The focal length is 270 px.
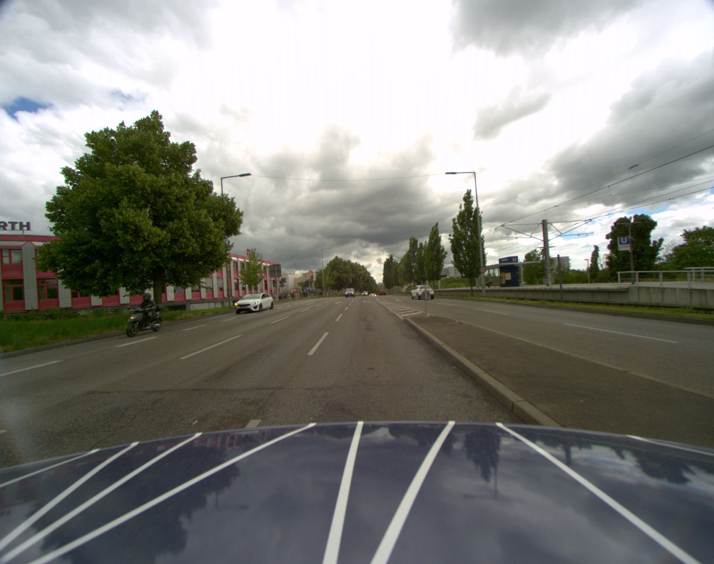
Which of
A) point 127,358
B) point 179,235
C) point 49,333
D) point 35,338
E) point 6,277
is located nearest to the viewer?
point 127,358

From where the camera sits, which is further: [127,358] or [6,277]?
[6,277]

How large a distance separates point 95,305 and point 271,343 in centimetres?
3107

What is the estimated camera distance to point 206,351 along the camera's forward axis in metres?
7.57

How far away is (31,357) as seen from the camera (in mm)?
8500

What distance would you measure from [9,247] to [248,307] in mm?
25426

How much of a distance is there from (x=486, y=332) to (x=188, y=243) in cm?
1479

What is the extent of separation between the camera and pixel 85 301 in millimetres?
27685

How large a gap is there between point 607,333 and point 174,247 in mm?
18469

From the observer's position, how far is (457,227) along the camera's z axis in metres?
27.1

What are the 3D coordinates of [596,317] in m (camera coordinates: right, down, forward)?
(10.00, 1.47, 11.01)

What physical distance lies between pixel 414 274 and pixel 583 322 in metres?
36.8

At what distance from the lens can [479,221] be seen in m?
23.3

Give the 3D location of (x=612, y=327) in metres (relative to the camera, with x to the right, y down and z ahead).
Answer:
(8.38, 1.49, 8.64)

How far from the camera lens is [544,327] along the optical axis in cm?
918

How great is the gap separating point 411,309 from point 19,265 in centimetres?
3574

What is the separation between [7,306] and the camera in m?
25.0

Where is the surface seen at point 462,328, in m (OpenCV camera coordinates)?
(3.54, 1.57, 8.87)

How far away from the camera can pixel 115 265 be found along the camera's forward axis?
45.1ft

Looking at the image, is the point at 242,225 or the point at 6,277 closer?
the point at 242,225

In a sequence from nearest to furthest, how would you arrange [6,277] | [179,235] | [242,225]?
1. [179,235]
2. [242,225]
3. [6,277]

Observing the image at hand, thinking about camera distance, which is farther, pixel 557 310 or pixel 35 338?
pixel 557 310

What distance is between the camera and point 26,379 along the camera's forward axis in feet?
18.7
